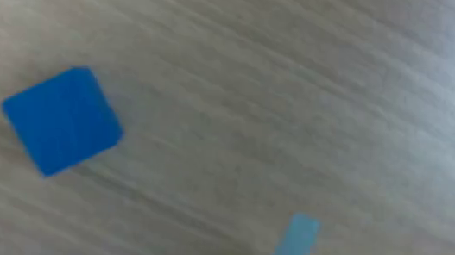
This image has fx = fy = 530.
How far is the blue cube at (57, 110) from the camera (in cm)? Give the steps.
Actual size ≈ 2.5 cm
Endpoints: (44, 82), (81, 159)
Size in the image = √((81 − 44)² + (159 − 82)²) = 85 px
Depth = focal length × actual size ÷ size in the image = 530 × 2.5 ÷ 85 = 15.6 cm
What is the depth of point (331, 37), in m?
0.173
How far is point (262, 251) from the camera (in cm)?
18.9
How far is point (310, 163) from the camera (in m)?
0.182
